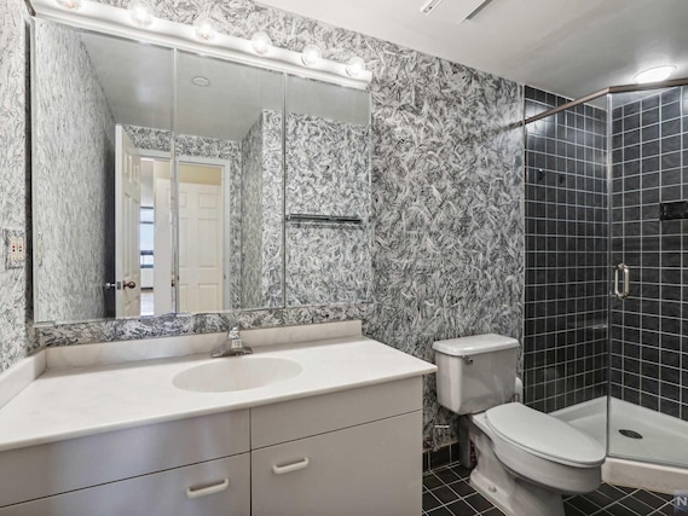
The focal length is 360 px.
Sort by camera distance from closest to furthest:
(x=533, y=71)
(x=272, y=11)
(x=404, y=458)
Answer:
(x=404, y=458) → (x=272, y=11) → (x=533, y=71)

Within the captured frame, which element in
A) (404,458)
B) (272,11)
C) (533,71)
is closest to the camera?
(404,458)

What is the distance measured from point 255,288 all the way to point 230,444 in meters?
0.67

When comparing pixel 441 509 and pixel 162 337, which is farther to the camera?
pixel 441 509

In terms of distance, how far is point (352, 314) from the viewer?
5.59ft

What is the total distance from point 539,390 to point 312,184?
1961 mm

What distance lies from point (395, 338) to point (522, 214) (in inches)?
45.6

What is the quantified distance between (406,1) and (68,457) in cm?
188

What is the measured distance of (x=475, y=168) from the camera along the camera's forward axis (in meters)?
2.03

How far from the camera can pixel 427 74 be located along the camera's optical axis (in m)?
1.87

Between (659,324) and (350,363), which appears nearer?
(350,363)

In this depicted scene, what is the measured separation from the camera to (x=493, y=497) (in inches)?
66.0

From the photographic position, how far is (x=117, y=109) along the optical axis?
4.25 feet

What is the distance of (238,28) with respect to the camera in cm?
146

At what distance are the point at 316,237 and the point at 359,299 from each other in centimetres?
35

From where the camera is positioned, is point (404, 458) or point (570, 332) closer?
point (404, 458)

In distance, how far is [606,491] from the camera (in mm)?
1747

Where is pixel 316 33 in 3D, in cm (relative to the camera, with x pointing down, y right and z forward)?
(-101, -13, 161)

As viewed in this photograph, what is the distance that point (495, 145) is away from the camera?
2103mm

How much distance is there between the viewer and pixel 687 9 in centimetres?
152

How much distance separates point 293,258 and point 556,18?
5.18ft

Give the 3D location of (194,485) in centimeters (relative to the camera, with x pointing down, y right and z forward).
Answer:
(57, -37, 89)

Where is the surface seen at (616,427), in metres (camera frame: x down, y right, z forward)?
(1.08, 1.73, 2.28)
